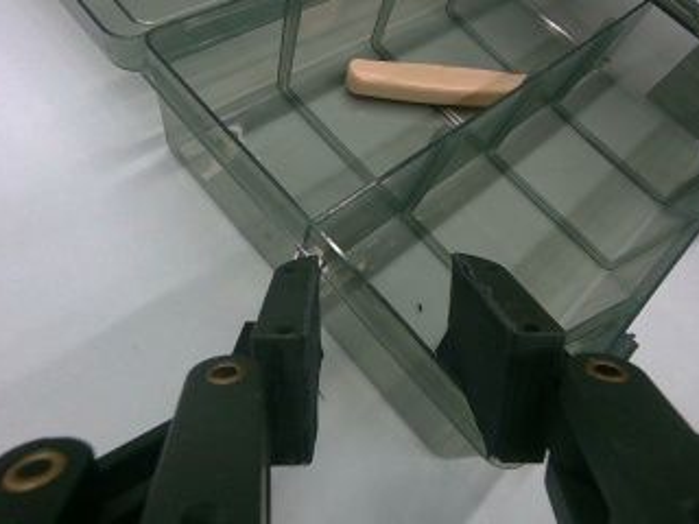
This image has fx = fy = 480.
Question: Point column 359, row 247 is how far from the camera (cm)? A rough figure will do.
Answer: 15

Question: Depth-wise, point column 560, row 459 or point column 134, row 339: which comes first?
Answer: point column 560, row 459

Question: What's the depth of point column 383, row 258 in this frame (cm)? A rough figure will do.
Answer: 15

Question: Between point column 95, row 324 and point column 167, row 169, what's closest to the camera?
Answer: point column 95, row 324

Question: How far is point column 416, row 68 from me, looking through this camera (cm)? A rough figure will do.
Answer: 18

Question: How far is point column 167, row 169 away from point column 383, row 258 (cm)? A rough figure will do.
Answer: 7

